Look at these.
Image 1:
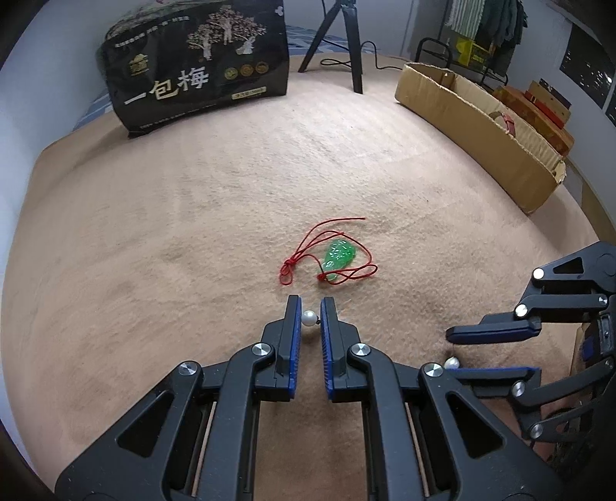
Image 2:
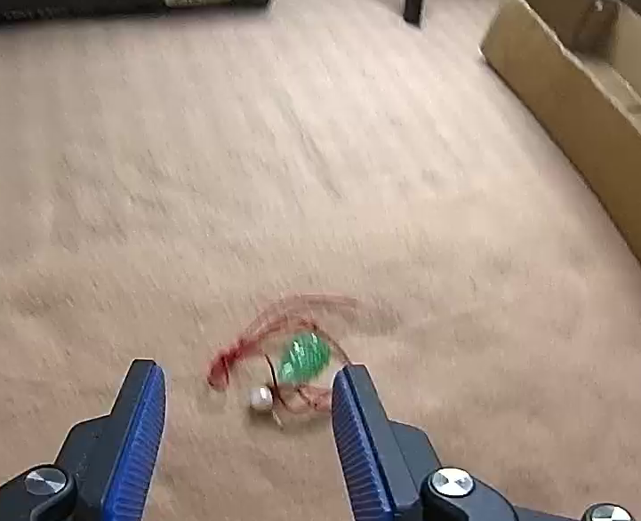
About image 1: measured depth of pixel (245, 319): 4.9 inches.
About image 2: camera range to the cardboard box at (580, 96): 12.1 inches.
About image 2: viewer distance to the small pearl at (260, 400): 8.0 inches.
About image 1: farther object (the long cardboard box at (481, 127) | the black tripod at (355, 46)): The black tripod.
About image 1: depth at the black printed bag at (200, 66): 8.1 inches.
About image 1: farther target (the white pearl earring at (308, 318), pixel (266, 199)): Pixel (266, 199).
